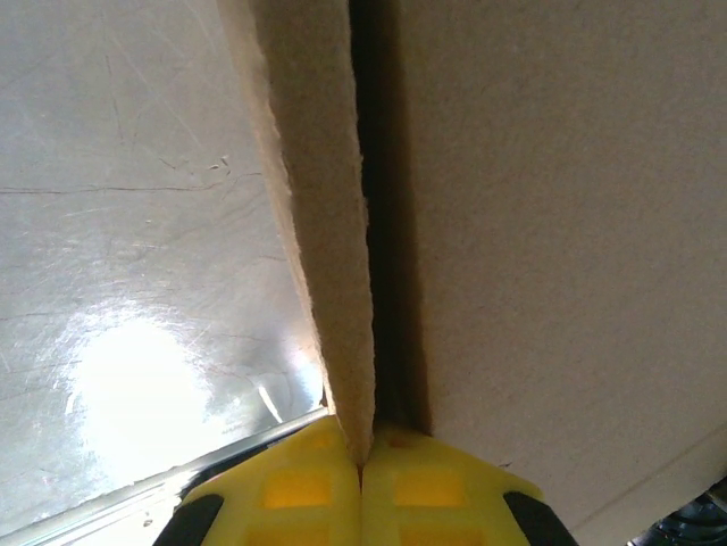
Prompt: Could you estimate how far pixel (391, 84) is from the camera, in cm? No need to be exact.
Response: 7 cm.

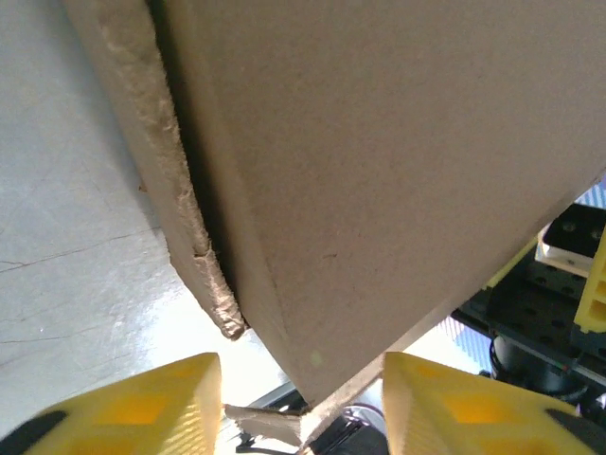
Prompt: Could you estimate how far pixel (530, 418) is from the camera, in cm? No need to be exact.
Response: 6 cm.

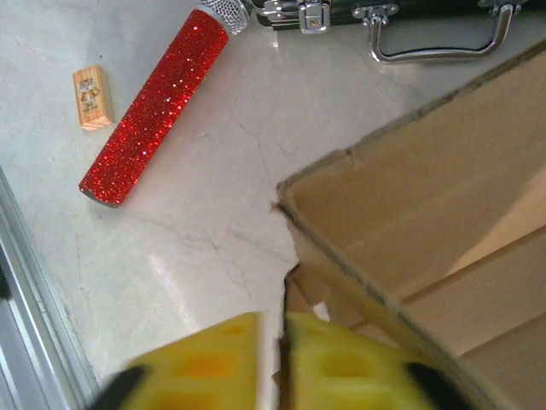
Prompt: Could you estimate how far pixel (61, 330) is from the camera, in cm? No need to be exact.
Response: 30 cm.

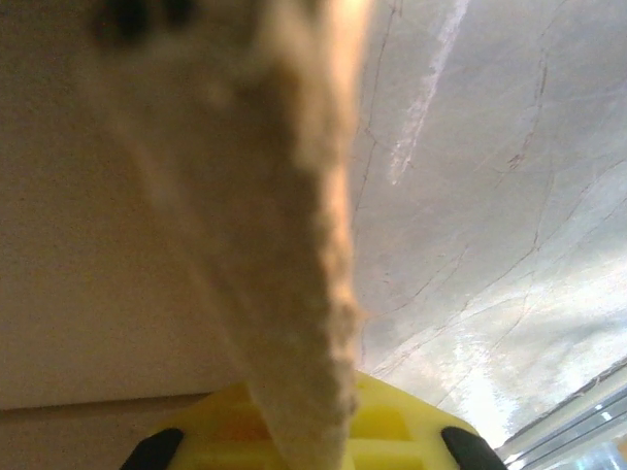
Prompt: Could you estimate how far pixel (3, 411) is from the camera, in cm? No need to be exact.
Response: 14 cm.

